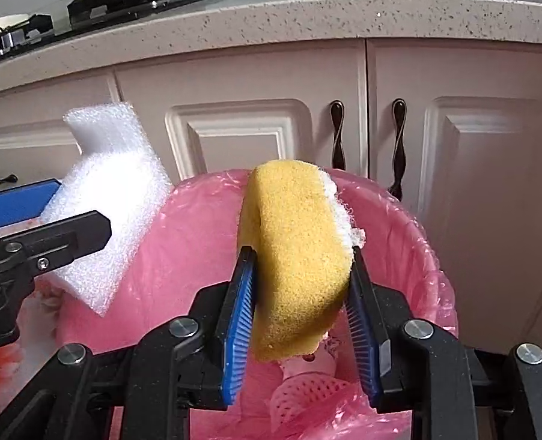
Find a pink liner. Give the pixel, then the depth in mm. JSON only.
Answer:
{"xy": [198, 240], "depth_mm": 323}

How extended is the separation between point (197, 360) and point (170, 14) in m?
0.370

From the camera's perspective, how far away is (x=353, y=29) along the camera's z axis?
286 millimetres

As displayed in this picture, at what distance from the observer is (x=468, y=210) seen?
0.408 meters

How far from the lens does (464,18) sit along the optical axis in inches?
9.96

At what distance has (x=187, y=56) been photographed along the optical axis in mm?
355

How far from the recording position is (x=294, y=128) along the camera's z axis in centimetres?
39.6

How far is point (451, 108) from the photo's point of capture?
1.106 feet

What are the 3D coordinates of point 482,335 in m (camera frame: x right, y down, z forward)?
(0.365, 0.217, 0.557)

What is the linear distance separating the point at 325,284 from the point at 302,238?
1.6 cm

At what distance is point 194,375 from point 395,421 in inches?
4.24

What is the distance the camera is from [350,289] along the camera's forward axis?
0.106m

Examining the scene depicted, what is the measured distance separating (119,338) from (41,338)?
0.323 feet

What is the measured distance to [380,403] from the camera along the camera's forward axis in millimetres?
71

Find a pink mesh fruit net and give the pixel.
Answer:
(307, 390)

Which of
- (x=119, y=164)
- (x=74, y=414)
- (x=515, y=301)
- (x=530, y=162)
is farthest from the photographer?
(x=515, y=301)

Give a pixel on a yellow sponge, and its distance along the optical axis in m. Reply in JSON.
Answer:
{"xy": [295, 240], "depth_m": 0.111}

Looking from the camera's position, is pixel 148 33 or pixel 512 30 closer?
pixel 512 30

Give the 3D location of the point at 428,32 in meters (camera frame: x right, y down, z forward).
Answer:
(0.137, -0.160, 0.271)

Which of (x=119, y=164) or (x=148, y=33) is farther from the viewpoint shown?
(x=148, y=33)
